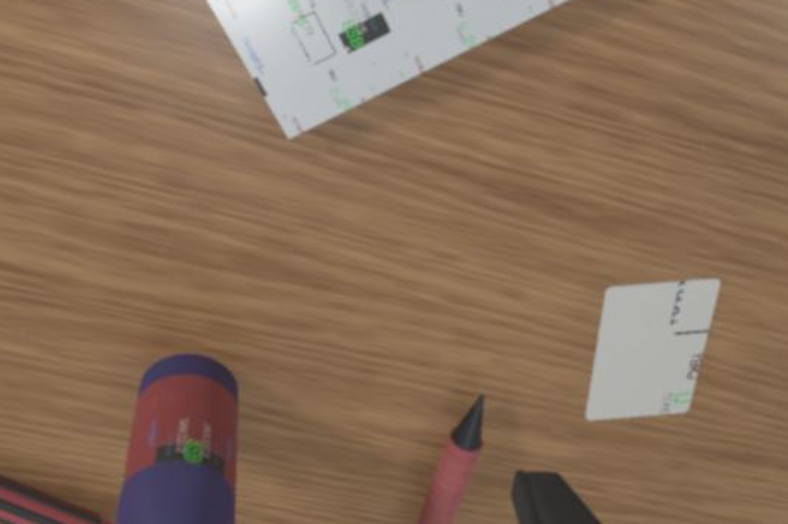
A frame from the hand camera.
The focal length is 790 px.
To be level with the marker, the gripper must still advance eighteen centimetres.
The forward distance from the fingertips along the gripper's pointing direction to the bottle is eleven centimetres.
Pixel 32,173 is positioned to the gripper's left.
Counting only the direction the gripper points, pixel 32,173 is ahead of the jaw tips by nineteen centimetres.
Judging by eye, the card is thirty-nine centimetres from the camera.
